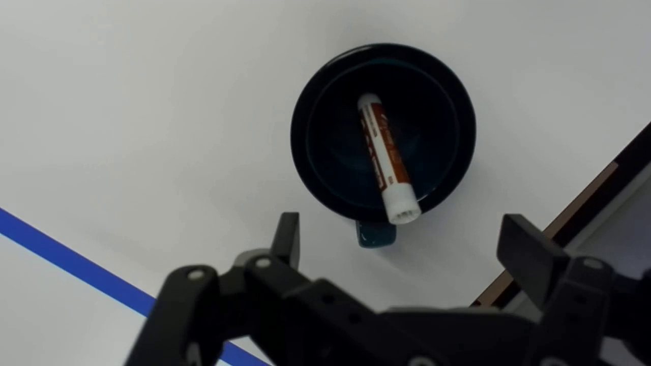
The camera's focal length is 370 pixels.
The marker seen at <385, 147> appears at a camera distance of 21.6 centimeters.
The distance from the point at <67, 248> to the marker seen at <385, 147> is 30.4 centimeters.
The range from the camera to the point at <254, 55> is 28.1 centimeters.
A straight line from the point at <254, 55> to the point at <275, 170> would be 9.0 centimeters long.
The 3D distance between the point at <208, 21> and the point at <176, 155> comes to 10.8 centimeters.
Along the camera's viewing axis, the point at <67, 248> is 33.6 centimeters out.
